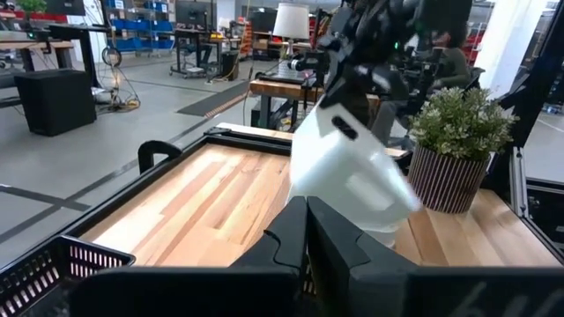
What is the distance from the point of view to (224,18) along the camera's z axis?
484.8 cm

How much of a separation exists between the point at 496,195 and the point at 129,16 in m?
5.573

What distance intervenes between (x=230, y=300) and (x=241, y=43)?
17.809 feet

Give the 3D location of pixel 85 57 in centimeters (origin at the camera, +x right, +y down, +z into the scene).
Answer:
(-246.4, -128.6, 351.6)

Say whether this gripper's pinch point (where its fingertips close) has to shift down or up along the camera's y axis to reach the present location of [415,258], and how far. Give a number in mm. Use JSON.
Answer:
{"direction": "down", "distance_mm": 131}

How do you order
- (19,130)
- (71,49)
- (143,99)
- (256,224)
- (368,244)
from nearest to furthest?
1. (368,244)
2. (256,224)
3. (19,130)
4. (71,49)
5. (143,99)

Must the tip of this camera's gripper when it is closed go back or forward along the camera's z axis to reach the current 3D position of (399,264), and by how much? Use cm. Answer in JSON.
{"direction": "back", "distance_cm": 5.1}

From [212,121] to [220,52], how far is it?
2.192 meters

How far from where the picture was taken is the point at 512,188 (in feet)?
1.977

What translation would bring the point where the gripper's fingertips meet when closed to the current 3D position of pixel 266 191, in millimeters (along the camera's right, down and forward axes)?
(-45, 43, 472)

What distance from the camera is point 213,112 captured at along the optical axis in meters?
3.775

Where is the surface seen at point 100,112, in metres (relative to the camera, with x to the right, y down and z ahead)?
(-2.261, -0.601, 3.498)

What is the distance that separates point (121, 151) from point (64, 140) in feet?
2.084

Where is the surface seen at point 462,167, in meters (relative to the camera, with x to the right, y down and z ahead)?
(0.321, 0.012, 0.509)

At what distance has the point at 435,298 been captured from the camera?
0.115 ft

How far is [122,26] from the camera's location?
180.15 inches

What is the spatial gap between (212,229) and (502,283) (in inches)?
18.08

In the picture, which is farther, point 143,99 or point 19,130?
point 143,99

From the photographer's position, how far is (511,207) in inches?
23.41

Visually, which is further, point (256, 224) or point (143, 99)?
point (143, 99)

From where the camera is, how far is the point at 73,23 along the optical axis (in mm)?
3372

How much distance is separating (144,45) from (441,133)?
569.2 cm

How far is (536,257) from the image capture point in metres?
0.458

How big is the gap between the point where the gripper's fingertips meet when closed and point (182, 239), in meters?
0.374

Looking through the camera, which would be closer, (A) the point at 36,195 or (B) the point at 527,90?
(B) the point at 527,90

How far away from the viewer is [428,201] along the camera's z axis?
1.845ft

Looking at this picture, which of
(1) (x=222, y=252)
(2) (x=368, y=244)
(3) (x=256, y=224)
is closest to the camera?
(2) (x=368, y=244)
